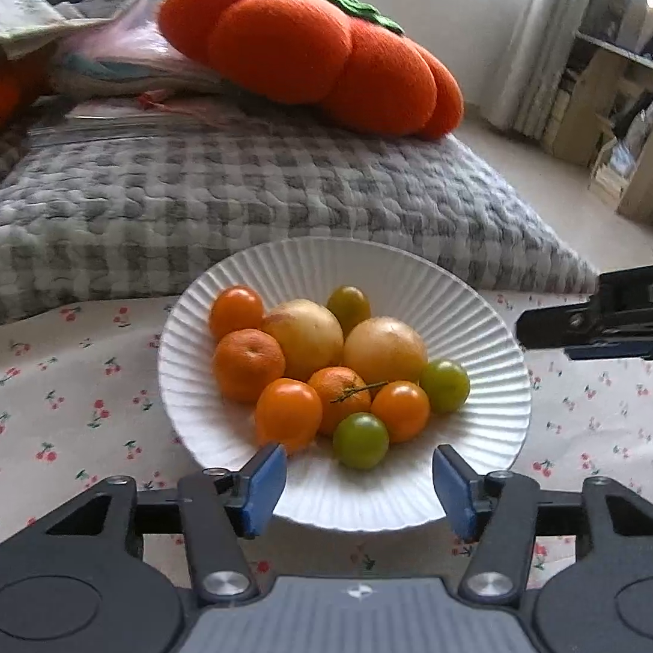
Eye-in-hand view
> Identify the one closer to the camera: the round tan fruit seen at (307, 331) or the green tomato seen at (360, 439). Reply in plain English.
It looks like the green tomato is nearer.
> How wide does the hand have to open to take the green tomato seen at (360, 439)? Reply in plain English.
Probably around 2.7 cm.
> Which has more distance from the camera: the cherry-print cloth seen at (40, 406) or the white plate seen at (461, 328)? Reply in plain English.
It's the white plate.
